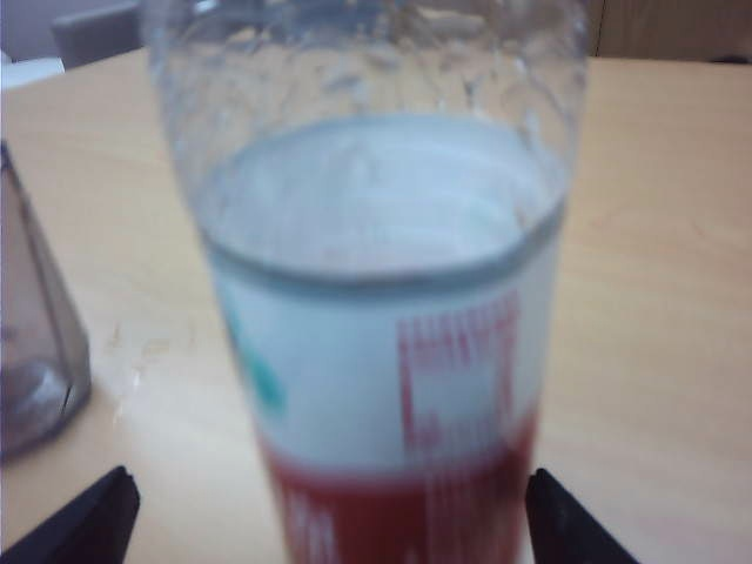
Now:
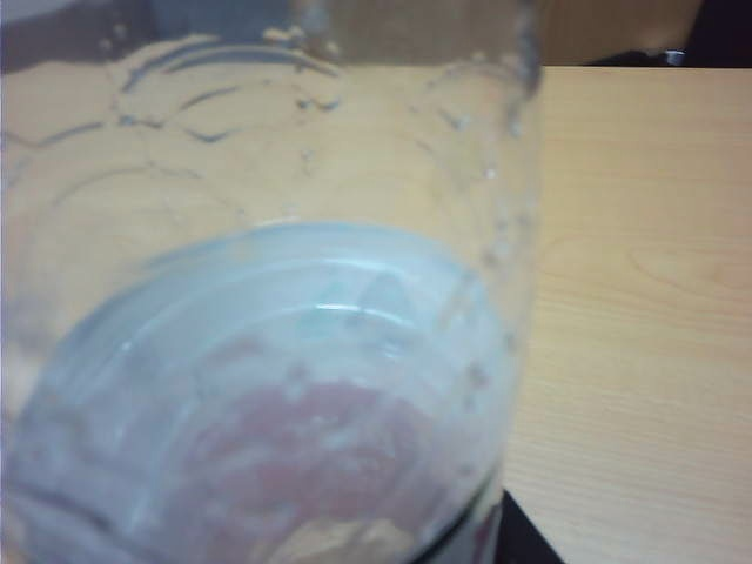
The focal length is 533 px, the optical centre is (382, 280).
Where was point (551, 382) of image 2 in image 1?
[604, 317]
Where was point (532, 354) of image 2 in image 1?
[589, 295]
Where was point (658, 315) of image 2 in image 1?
[715, 275]
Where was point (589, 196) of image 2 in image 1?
[662, 176]
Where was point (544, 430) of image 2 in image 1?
[592, 351]
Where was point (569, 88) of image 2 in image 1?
[656, 83]
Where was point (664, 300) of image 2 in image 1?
[723, 263]
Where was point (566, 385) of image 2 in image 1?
[618, 321]
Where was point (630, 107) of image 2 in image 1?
[716, 102]
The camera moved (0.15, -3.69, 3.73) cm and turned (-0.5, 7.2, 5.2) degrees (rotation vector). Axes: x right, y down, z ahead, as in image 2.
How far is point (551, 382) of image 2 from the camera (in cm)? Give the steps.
Same point in image 1: (604, 317)
Lens distortion: small
Corrected for the turn = (604, 317) rotated by (0.5, -7.2, -5.2) degrees = (531, 294)
Shift in y = 294 - 382 = -88 px
Pixels from centre = 294 - 280 = 14 px
Depth = (focal length * move down - pixels from centre * move ahead) / shift = (533 * (-3.69) - 14 * 3.73) / (-88) = (-1966.77 - 52.22) / (-88) = -2018.99 / (-88) = 22.9 cm
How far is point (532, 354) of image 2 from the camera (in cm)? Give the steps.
Same point in image 1: (589, 295)
Lens distortion: small
Corrected for the turn = (589, 295) rotated by (0.5, -7.2, -5.2) degrees = (515, 275)
Shift in y = 275 - 354 = -79 px
Pixels from centre = 275 - 280 = -5 px
Depth = (focal length * move down - pixels from centre * move ahead) / shift = (533 * (-3.69) - (-5) * 3.73) / (-79) = (-1966.77 - (-18.65)) / (-79) = -1948.12 / (-79) = 24.7 cm
